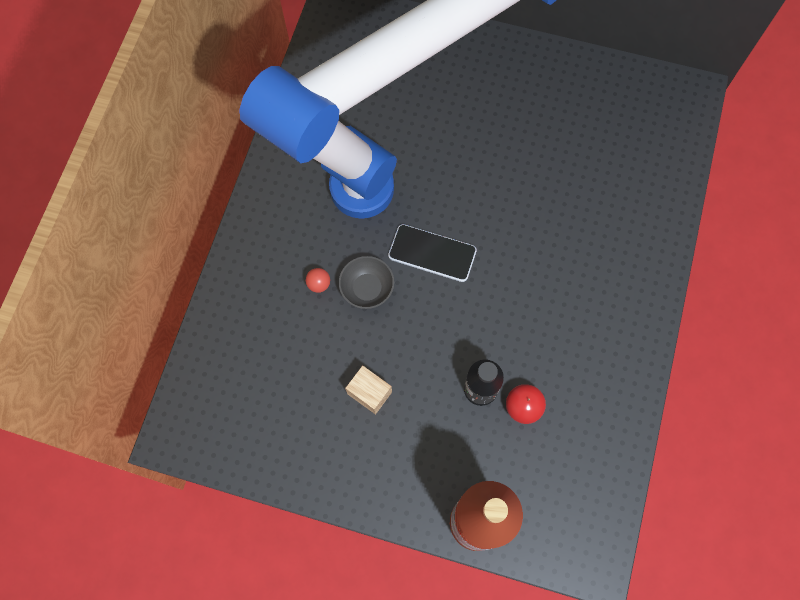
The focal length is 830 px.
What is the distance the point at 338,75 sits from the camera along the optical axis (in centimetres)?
107.8

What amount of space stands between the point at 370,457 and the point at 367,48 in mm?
655

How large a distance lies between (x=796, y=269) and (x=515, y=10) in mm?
1170

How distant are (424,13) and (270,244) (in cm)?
53.4

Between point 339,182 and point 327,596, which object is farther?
point 327,596

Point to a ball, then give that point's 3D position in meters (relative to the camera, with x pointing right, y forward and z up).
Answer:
(317,280), at (-0.142, 1.423, 0.034)

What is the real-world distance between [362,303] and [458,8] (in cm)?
52.7

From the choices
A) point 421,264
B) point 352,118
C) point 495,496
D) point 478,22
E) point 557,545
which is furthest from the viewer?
point 352,118

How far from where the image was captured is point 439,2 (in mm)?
1141

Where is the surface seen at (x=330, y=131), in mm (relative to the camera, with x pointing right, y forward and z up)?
(-93, 1106, 226)

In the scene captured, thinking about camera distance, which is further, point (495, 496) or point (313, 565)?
point (313, 565)

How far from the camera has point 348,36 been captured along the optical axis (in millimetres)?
1622

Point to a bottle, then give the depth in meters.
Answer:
[483, 382], 1.289 meters

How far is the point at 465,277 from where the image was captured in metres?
1.457

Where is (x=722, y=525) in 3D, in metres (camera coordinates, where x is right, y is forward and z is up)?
(0.793, 2.032, -0.555)

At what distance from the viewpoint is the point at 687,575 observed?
199.7 cm

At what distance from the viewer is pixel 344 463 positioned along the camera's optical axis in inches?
53.84

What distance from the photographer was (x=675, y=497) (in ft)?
6.737

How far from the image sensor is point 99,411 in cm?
145.4
